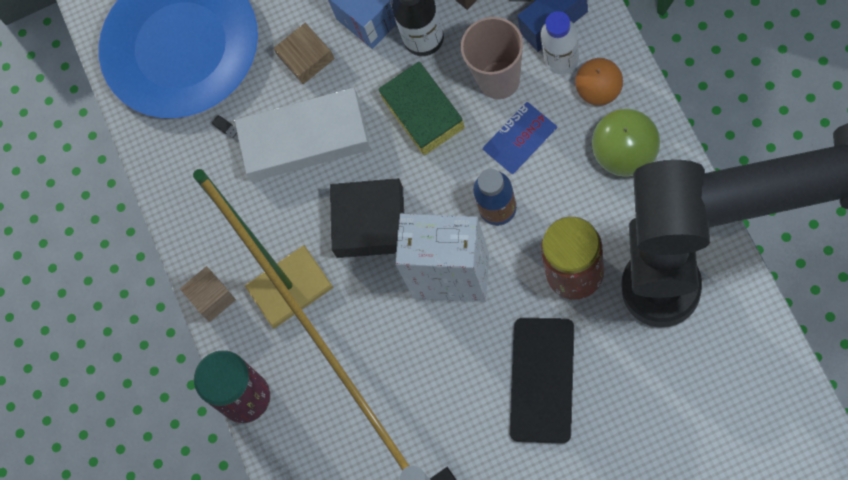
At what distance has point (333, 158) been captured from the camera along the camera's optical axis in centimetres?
201.1

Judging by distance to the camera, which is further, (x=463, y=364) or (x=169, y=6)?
(x=169, y=6)

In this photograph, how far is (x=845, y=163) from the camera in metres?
1.626

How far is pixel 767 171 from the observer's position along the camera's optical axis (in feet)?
5.277

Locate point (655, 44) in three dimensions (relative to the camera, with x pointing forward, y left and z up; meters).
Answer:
(3.009, -0.445, 0.375)

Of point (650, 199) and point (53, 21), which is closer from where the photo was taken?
point (650, 199)

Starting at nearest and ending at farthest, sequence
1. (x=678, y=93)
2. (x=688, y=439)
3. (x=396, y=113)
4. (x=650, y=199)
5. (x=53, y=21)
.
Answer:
(x=650, y=199), (x=688, y=439), (x=396, y=113), (x=678, y=93), (x=53, y=21)

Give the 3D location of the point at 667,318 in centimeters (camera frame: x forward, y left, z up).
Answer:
(186.5, -29.0, -9.3)

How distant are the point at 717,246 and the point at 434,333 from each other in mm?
363

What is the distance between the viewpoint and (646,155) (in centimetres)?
190.0

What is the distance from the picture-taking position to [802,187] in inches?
63.47

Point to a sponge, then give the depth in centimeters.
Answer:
[421,108], 198.6 centimeters

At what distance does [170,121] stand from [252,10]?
0.601 ft

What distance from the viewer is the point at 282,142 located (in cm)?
199.8

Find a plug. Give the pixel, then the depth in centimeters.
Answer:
(224, 126), 204.3 centimeters

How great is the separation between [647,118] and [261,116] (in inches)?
19.37

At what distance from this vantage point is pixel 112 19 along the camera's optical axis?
2102 millimetres

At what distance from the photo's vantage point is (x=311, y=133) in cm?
199.6

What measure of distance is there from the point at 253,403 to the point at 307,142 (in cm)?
34.6
